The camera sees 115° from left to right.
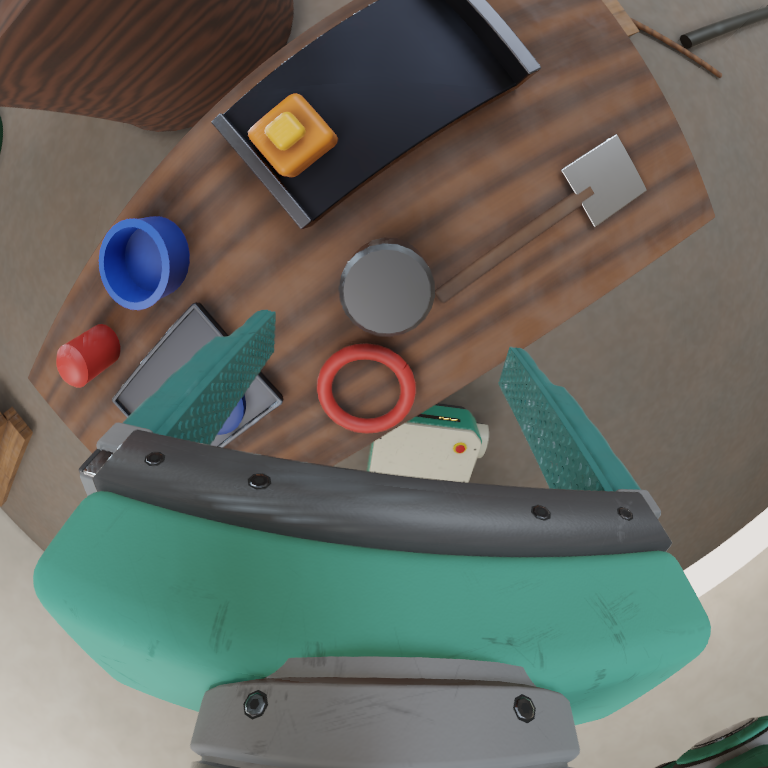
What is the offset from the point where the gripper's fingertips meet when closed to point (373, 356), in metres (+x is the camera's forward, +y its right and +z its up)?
(0.217, -0.016, 0.011)

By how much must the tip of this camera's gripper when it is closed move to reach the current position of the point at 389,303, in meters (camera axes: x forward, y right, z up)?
(0.141, 0.001, 0.054)

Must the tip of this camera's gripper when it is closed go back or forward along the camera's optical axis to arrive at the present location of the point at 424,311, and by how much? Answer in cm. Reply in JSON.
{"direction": "forward", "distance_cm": 14.4}

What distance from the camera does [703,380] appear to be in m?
1.337

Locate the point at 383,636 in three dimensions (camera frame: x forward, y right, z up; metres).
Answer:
(0.046, 0.000, -0.035)

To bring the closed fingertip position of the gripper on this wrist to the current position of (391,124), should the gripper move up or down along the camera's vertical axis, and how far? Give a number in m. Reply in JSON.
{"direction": "up", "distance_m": 0.217}

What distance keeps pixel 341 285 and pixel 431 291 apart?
0.272 ft

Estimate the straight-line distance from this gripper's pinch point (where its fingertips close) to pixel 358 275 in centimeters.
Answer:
15.4

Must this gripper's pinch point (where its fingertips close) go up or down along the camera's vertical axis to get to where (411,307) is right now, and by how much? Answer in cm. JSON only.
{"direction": "up", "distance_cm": 5.1}

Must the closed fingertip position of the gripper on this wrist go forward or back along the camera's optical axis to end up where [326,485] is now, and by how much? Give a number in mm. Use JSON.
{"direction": "back", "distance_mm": 134}

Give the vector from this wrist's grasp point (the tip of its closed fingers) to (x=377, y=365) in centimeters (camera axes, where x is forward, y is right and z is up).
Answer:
(24.1, -1.2, 0.2)

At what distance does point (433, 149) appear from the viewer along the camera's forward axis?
33.7 cm

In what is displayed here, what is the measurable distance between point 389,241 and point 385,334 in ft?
0.294

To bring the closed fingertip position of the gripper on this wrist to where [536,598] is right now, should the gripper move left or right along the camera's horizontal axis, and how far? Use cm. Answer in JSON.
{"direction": "right", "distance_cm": 2.1}

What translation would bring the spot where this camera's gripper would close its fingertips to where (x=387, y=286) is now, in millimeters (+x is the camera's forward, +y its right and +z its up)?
(134, -1, 69)

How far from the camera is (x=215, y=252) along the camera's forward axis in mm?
388

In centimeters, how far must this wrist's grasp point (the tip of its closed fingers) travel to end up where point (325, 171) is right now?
21.7

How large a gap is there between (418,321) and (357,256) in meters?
0.083

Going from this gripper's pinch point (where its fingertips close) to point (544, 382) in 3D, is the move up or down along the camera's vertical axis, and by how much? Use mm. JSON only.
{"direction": "down", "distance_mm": 19}

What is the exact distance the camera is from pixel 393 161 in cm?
31.9
